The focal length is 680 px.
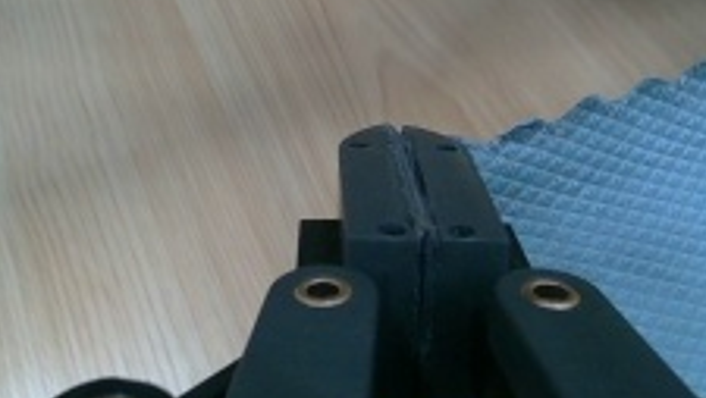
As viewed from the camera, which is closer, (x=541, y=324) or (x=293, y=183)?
(x=541, y=324)

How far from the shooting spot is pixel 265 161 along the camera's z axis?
0.566 feet

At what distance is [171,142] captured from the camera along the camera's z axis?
0.573 feet

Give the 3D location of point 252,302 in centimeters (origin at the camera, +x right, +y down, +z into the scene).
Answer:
(-2.2, 2.3, 15.3)

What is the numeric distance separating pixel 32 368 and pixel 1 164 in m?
0.06

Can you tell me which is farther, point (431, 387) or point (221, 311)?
point (221, 311)

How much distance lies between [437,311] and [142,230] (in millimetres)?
103

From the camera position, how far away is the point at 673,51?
0.20 metres

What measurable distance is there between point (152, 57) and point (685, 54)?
15.2 centimetres

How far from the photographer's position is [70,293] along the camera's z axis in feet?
0.50

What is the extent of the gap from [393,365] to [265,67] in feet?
0.42

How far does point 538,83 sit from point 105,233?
120mm

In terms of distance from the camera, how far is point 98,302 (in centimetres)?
15.2

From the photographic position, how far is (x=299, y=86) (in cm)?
18.5

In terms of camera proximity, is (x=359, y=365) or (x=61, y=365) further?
(x=61, y=365)

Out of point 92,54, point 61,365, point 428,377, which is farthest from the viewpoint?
point 92,54

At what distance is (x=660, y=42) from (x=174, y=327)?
155mm

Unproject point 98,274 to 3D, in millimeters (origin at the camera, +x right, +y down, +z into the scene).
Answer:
(-58, 17, 155)

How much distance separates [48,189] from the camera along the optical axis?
0.17m

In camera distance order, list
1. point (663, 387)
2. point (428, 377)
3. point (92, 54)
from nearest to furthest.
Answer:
1. point (663, 387)
2. point (428, 377)
3. point (92, 54)

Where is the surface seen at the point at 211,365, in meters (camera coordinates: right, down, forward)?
(-0.030, 0.035, 0.146)

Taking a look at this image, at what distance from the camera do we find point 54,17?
0.20m

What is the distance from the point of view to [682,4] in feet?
0.67
